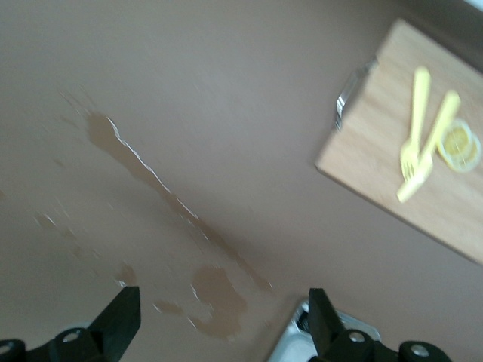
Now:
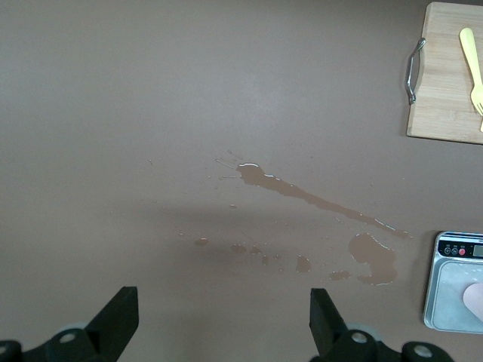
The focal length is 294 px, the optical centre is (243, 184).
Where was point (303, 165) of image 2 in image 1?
[174, 149]
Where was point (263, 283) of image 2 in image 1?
[63, 280]
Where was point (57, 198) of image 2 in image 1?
out of view
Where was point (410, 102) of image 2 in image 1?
[333, 126]
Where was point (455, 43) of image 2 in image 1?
[407, 81]
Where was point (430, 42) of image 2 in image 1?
[383, 68]
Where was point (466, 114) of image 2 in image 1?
[389, 170]
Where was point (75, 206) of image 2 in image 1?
out of view
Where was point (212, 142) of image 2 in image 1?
[64, 66]
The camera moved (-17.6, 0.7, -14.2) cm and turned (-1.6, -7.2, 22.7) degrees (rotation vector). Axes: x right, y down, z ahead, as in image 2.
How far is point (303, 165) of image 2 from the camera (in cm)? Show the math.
Match in image 1: (174, 149)
Lens distortion: small
Without the rotation = (174, 149) rotated by (1.6, 7.2, -22.7) degrees = (202, 163)
Shift in x = 202 − 303 = -101 px
Pixels from centre = 202 − 243 = -41 px
Depth = (focal length × move right − pixels from centre × move ahead) ÷ shift = (294 × (-17.6) − (-41) × (-14.2)) ÷ (-101) = (-5174.4 − 582.2) ÷ (-101) = -5756.6 ÷ (-101) = 57.0 cm
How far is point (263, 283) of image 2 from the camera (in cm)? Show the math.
Match in image 1: (63, 280)
Lens distortion: small
Without the rotation = (63, 280) rotated by (1.6, 7.2, -22.7) degrees = (156, 317)
Shift in x = 156 − 263 = -107 px
Pixels from centre = 156 − 243 = -87 px
Depth = (focal length × move right − pixels from centre × move ahead) ÷ shift = (294 × (-17.6) − (-87) × (-14.2)) ÷ (-107) = (-5174.4 − 1235.4) ÷ (-107) = -6409.8 ÷ (-107) = 59.9 cm
